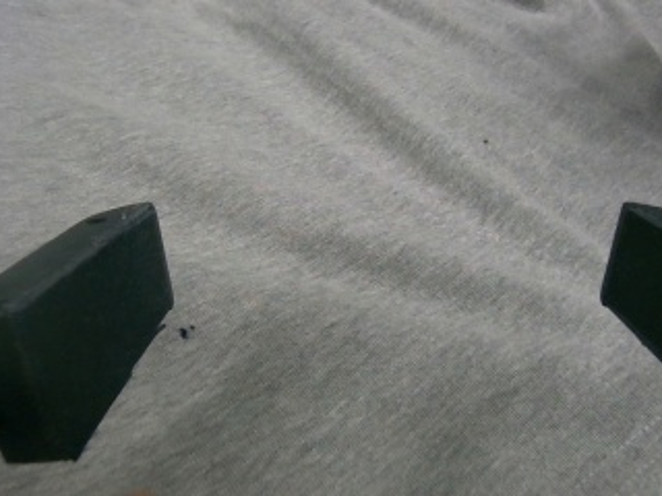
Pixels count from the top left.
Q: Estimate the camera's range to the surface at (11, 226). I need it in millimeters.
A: Approximately 142 mm.
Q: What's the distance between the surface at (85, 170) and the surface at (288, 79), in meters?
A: Approximately 0.095 m.
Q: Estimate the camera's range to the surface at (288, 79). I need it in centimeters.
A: Approximately 20.8 cm.
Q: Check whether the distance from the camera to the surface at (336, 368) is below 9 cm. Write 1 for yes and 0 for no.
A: 0
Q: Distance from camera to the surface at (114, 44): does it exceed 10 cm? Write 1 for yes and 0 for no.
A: 1
